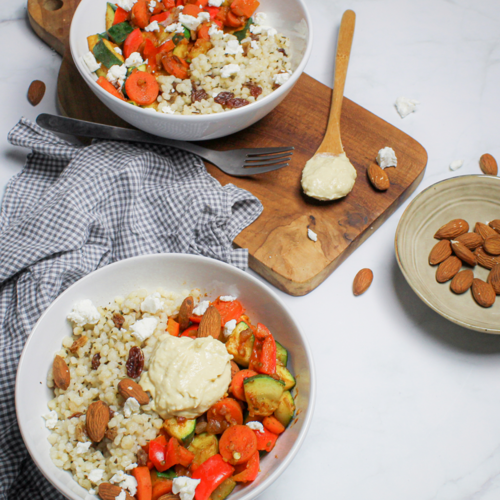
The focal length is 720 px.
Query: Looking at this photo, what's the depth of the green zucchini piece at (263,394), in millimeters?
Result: I'd estimate 425 mm.
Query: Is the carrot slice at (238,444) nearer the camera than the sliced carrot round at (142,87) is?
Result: Yes.
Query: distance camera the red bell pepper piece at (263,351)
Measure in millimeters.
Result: I'd estimate 443 mm.
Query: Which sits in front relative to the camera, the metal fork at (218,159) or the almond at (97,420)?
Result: Looks like the almond.
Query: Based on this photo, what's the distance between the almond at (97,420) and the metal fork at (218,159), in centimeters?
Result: ~21.5 cm
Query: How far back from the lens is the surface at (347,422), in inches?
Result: 19.8 in, roughly.
